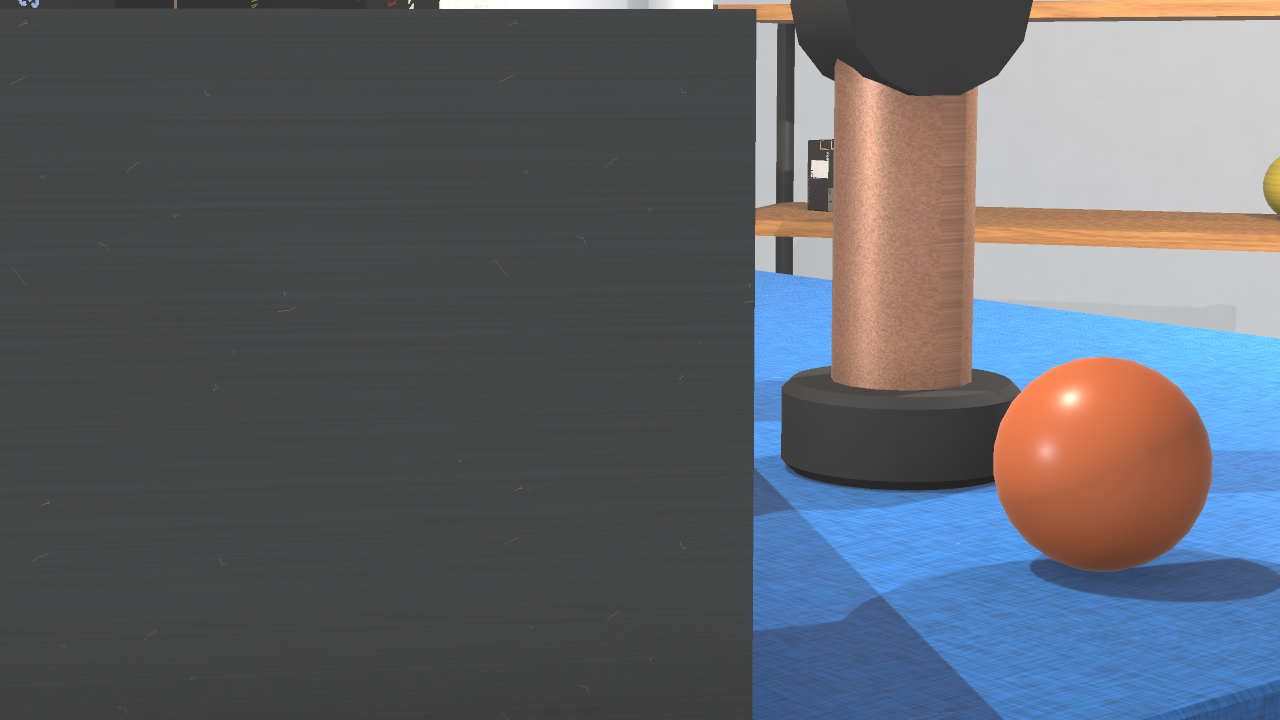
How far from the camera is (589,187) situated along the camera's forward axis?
1.496 ft

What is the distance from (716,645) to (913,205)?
1.046ft

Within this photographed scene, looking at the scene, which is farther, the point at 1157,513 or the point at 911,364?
the point at 911,364

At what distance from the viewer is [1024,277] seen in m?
3.95

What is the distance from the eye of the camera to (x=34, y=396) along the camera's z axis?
446 millimetres

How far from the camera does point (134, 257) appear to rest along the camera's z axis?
44.4 cm

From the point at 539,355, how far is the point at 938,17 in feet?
1.08

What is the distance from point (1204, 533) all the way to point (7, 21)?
0.43 meters

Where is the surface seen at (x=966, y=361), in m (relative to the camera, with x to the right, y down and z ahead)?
(0.125, 0.001, 0.781)

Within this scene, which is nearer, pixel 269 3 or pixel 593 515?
pixel 593 515

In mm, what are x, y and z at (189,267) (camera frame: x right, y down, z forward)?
(-98, -20, 446)

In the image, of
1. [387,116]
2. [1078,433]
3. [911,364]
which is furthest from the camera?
[911,364]

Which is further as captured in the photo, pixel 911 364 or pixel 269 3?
pixel 911 364

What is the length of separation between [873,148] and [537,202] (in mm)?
326

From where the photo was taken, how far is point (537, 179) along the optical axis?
454 mm

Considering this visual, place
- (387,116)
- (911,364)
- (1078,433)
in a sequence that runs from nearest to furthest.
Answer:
(387,116), (1078,433), (911,364)

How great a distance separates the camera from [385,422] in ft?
1.50

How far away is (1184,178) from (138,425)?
3.56 meters

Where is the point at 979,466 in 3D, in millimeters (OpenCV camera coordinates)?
(126, 40, 760)

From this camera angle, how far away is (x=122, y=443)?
45.0 centimetres

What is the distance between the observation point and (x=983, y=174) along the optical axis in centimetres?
394.7

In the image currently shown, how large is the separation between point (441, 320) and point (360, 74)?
5.7 centimetres

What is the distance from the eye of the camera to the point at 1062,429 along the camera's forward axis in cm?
61.2
